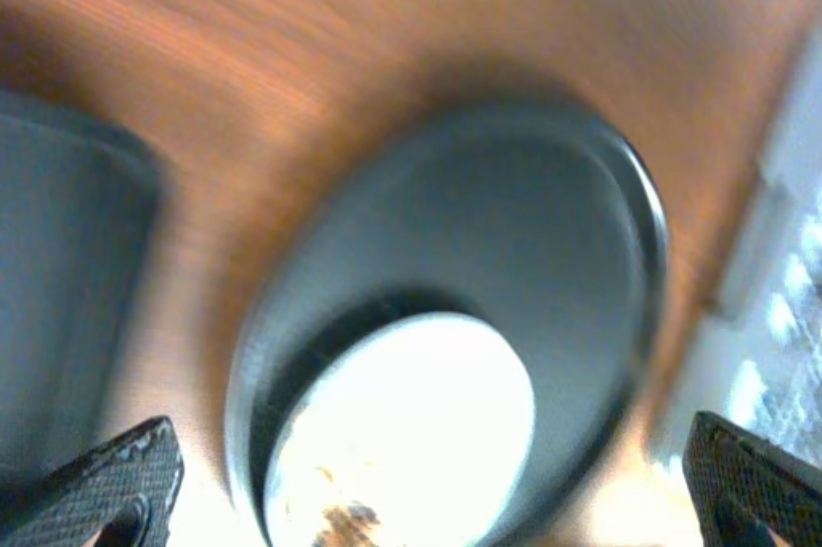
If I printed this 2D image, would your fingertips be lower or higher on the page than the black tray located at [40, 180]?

In the 2D image, the fingertips appear lower than the black tray located at [40, 180].

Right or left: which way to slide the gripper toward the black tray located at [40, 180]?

That's left.

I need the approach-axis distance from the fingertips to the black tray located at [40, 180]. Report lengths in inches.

Estimated 4.8 in.

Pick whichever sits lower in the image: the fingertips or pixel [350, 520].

In the image, pixel [350, 520] appears lower than the fingertips.

